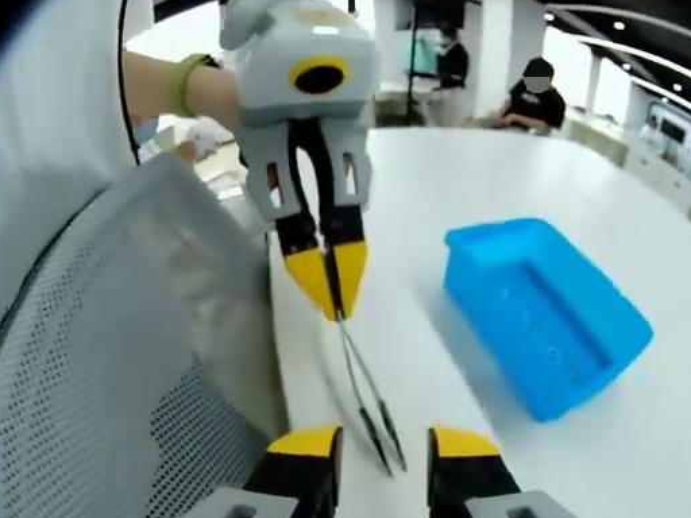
- Could you figure out which of the point at [301, 510] and the point at [490, 119] is farther away?
- The point at [490, 119]
- 30 cm — is the point at [477, 266] closer than that to the camera?
- Yes
- What distance separates the point at [173, 232] from the point at [490, 120]? Measure in centimetres.
- 234.4 cm
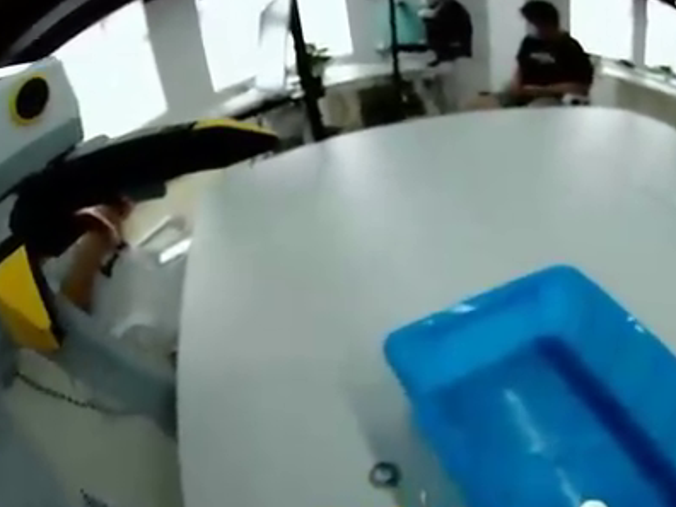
- Could you figure out which of the point at [501, 314] and the point at [658, 369] is farther away?
- The point at [501, 314]
- 830 cm — is the point at [195, 64] closer than that to the camera?
- Yes
- What distance separates the point at [195, 64] from the point at [349, 489]? Measure in centimetres.
- 435.0 cm
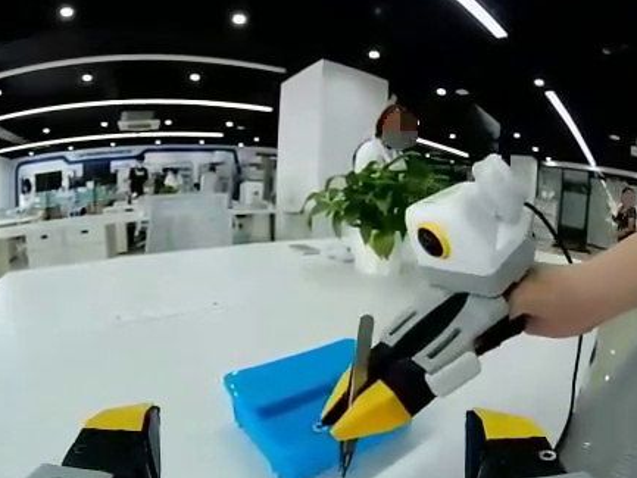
- Could you figure out which of the point at [194, 289] and the point at [512, 349] is farther away?
- The point at [194, 289]
- 340 cm — is the point at [196, 109] closer than that to the camera?
- No
- What distance separates the point at [203, 281] from the point at [194, 289]? Measure in centimetres.
- 5.8 cm
